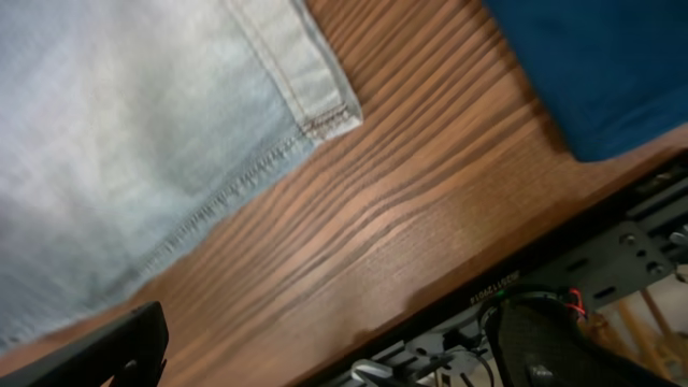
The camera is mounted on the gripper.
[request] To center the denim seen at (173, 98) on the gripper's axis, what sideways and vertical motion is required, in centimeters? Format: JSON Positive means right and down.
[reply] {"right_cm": -10.9, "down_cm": -3.3}
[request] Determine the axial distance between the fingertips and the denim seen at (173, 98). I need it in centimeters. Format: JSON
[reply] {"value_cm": 15.6}
